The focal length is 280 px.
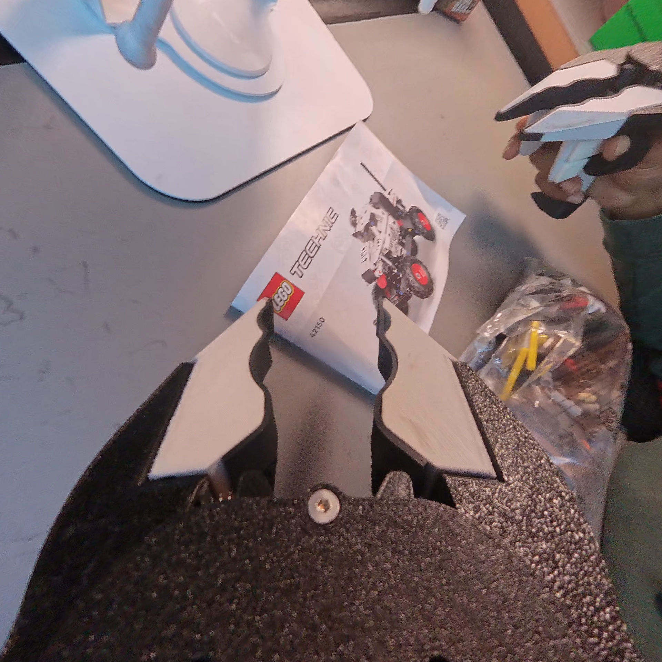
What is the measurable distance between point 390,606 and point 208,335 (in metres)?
0.136

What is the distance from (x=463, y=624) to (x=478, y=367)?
0.587 ft

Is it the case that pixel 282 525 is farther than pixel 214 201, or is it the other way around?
pixel 214 201

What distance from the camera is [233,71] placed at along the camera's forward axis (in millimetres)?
181

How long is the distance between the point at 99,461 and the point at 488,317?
0.299 metres

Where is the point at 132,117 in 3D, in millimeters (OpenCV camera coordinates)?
(-107, -115, 150)

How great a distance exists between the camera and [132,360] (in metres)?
0.131

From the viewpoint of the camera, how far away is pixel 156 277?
143 mm

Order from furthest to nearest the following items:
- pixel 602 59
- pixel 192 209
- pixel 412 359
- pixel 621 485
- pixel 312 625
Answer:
pixel 621 485 → pixel 602 59 → pixel 192 209 → pixel 412 359 → pixel 312 625

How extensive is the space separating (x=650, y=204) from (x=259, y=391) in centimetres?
39.3

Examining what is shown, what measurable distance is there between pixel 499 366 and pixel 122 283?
0.220 meters

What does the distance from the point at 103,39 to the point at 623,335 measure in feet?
1.207

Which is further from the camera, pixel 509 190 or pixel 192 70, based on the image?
pixel 509 190

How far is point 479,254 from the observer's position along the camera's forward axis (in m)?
0.291

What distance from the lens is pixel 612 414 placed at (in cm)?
17.5

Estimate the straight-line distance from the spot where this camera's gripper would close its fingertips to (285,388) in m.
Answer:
0.056

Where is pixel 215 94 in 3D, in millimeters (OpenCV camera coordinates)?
(-74, -151, 178)

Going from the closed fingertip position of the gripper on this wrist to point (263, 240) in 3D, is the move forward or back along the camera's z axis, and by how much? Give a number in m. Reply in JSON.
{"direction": "forward", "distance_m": 0.024}

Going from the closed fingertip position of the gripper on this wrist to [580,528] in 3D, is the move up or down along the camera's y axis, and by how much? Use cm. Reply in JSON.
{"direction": "down", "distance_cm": 5.2}

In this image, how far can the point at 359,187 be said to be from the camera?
22.7cm

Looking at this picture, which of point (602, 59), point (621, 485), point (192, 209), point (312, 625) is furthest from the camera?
point (621, 485)

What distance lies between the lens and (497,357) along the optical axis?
0.188m

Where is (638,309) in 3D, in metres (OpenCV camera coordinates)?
(0.379, -0.027, 0.342)

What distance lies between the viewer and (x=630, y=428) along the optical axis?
362 millimetres

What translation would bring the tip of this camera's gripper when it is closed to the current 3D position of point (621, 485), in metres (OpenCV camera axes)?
(0.335, 0.192, 0.167)

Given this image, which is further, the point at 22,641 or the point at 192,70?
the point at 192,70

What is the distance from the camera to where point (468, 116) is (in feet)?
1.132
